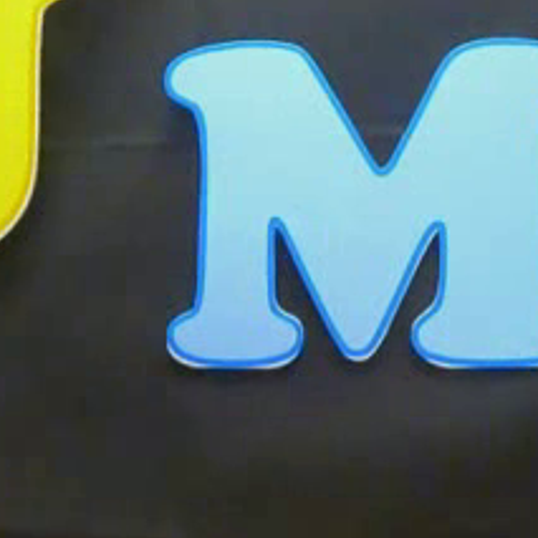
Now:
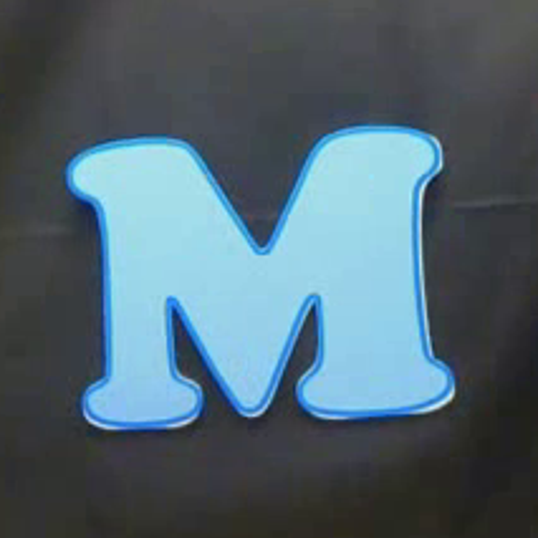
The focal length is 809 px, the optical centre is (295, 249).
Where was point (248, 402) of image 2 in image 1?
[355, 343]
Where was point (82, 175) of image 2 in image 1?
[181, 78]
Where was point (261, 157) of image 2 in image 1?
[383, 67]
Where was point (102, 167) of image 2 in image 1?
[204, 70]
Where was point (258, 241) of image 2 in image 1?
[377, 159]
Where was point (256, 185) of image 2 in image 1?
[377, 97]
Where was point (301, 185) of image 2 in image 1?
[428, 99]
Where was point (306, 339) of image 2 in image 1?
[425, 274]
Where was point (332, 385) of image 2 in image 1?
[451, 328]
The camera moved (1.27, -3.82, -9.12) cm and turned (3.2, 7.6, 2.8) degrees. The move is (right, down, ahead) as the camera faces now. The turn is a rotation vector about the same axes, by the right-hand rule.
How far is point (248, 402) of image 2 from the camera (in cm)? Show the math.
Same point in image 1: (355, 343)
Lens distortion: too large to triangulate
Depth by eye: about 75.7 cm
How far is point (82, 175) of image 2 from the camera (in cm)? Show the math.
Same point in image 1: (181, 78)
Lens distortion: too large to triangulate
Depth by eye: about 75.2 cm
